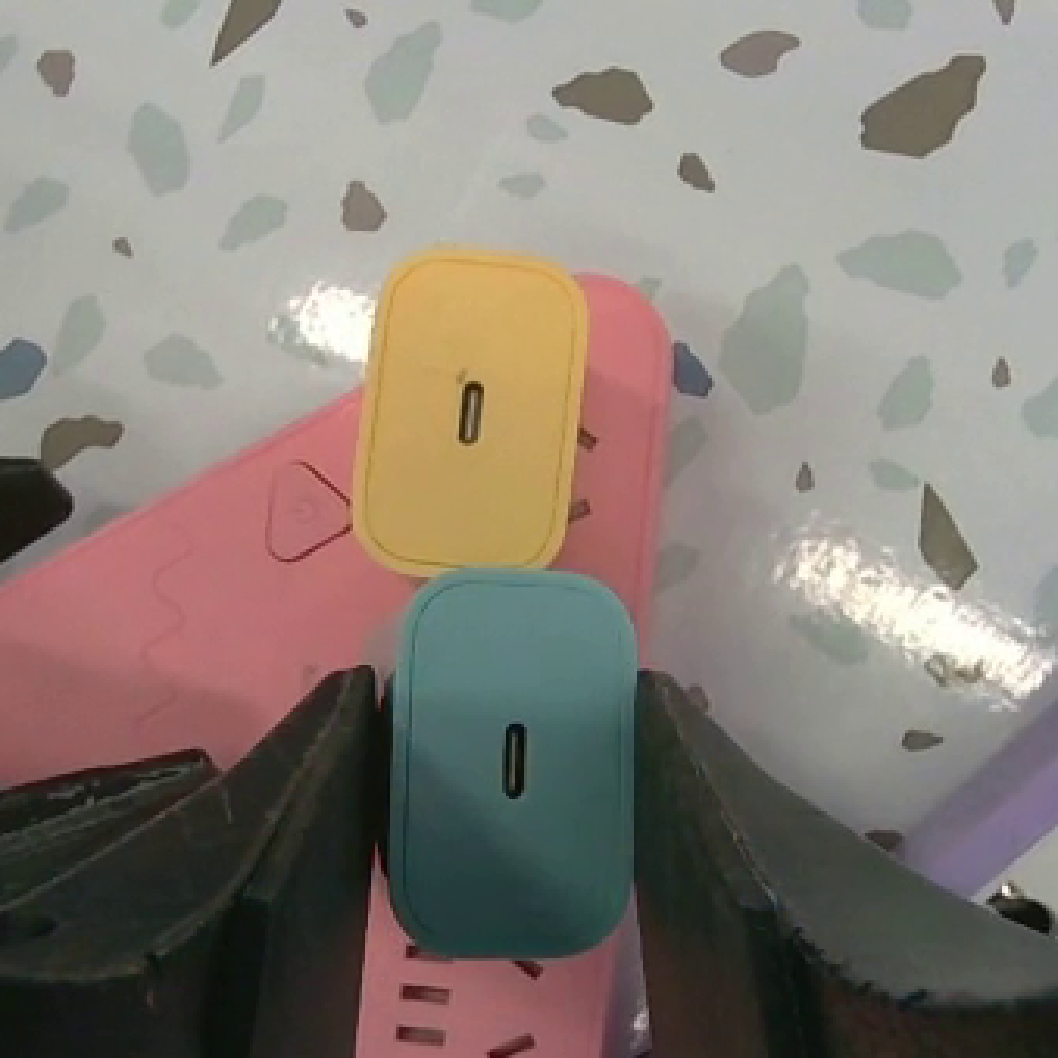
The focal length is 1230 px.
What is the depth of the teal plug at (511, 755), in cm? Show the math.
True size ≈ 4.2 cm
Opposite edges: (508, 957), (514, 573)
Size in the image = √((514 − 508)² + (957 − 573)²) = 384 px
Depth = focal length × true size ÷ size in the image = 1230 × 4.2 ÷ 384 = 13.5 cm
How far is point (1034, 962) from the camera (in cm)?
4.0
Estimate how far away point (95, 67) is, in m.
0.259
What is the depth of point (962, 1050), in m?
0.045
